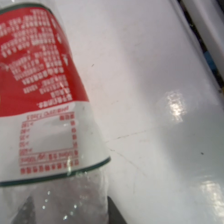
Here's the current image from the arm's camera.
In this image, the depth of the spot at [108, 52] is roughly 0.12 metres.
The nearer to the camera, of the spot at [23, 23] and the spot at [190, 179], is the spot at [23, 23].
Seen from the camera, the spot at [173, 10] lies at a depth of 0.12 metres.
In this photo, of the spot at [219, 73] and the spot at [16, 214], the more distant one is the spot at [219, 73].
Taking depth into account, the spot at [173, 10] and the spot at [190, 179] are 0.10 metres apart.
